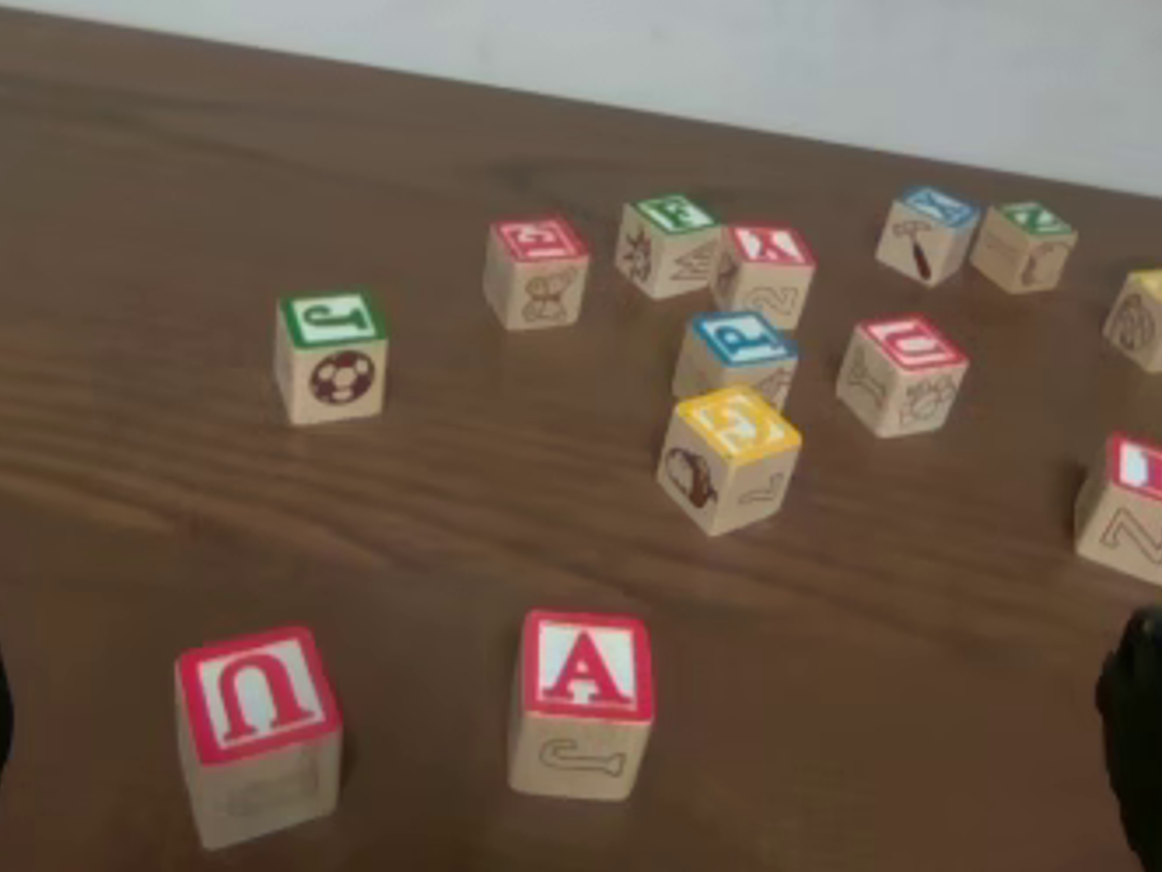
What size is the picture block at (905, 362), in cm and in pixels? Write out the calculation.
Physical size ≈ 4.4 cm
Edge pixels: (878, 431), (922, 320)
Apparent size = √((922 − 878)² + (431 − 320)²) = 119 px
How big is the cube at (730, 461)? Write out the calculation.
Physical size ≈ 4.8 cm
Edge pixels: (675, 406), (779, 510)
Apparent size = √((779 − 675)² + (510 − 406)²) = 147 px
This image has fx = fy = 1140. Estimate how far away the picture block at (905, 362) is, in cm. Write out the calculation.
Depth = focal length × physical size / apparent size = 1140 × 4.4 / 119 = 42.2 cm
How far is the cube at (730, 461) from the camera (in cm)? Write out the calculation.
Depth = focal length × physical size / apparent size = 1140 × 4.8 / 147 = 37.2 cm
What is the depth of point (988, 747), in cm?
29.8
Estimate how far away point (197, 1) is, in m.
0.61
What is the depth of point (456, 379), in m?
0.40
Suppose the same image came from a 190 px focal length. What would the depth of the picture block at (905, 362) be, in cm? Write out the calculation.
Depth = focal length × physical size / apparent size = 190 × 4.4 / 119 = 7.0 cm
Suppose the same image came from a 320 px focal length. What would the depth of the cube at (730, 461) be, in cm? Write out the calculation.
Depth = focal length × physical size / apparent size = 320 × 4.8 / 147 = 10.4 cm
